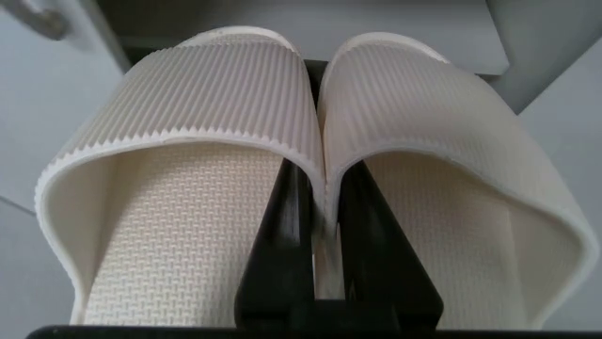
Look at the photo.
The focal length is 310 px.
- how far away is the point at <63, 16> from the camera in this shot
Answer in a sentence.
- Seen from the camera, the point at <63, 16> lies at a depth of 24.5 centimetres.
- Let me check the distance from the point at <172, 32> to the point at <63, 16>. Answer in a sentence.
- The direct distance between the point at <172, 32> and the point at <63, 16> works out to 10.8 centimetres.
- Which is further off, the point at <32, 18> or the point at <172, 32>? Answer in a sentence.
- Ranking the point at <32, 18> and the point at <172, 32> by depth, the farther comes out as the point at <172, 32>.
